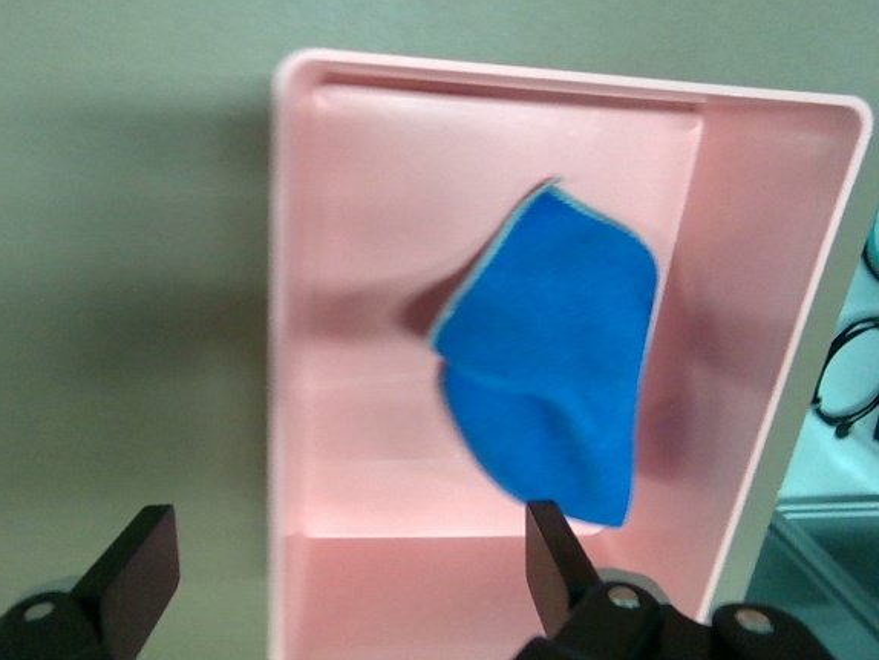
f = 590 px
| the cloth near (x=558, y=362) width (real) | 11 centimeters |
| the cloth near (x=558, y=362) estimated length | 18 centimeters |
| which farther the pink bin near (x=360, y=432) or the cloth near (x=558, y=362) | The pink bin |
